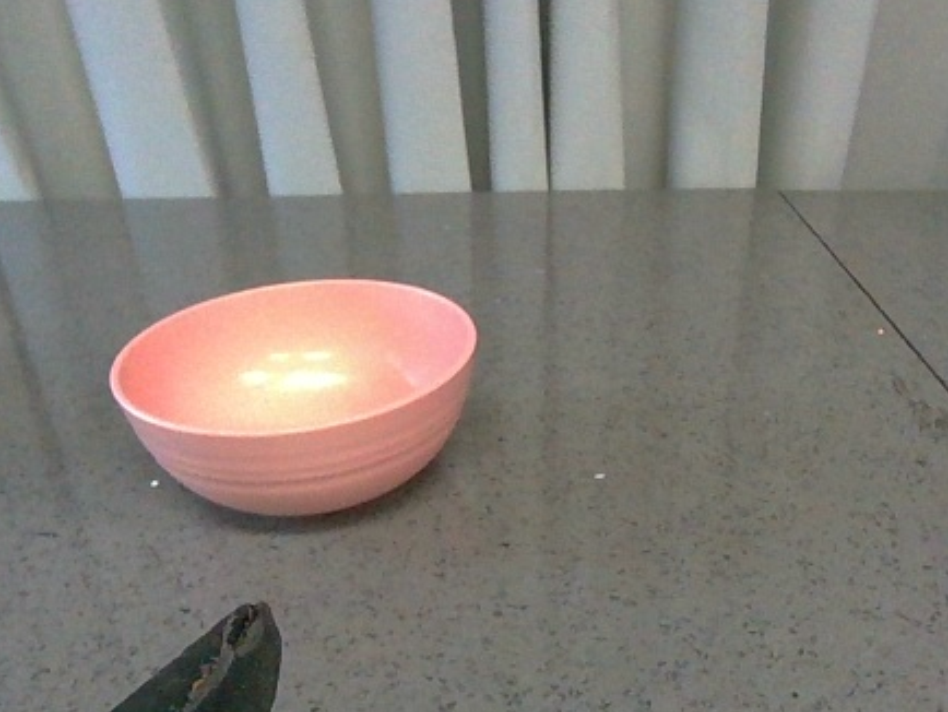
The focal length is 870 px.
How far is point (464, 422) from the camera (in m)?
0.39
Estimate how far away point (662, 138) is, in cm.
72.7
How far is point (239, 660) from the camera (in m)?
0.09
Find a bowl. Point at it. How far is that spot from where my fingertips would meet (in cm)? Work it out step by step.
Where the fingertips would meet: pixel (602, 620), depth ≈ 10.0 cm
Bowl: pixel (298, 398), depth ≈ 38.8 cm
Forward = object depth - fingertip depth = 38.8 - 10.0 = 28.8 cm
Right of the fingertips ≈ -11.3 cm
Down from the fingertips ≈ -3.5 cm
Straight-line distance = √(forward² + right² + down²) = √(28.8² + (-11.3)² + (-3.5)²) = 31.1 cm
